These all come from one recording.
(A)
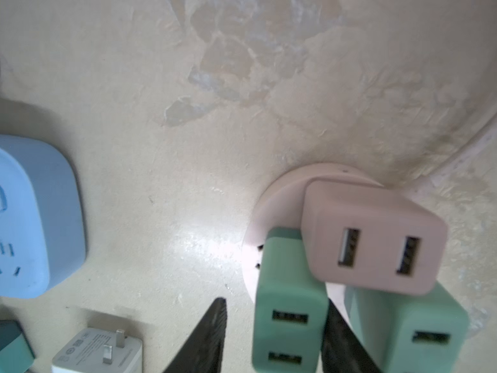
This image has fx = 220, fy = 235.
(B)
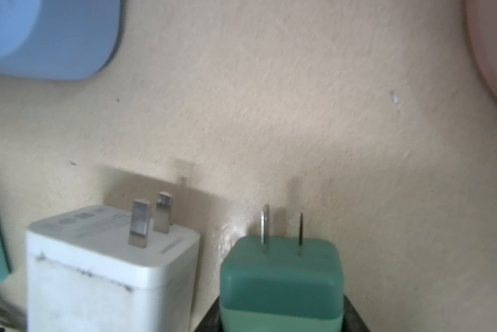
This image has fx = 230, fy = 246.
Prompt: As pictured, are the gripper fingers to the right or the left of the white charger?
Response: Right.

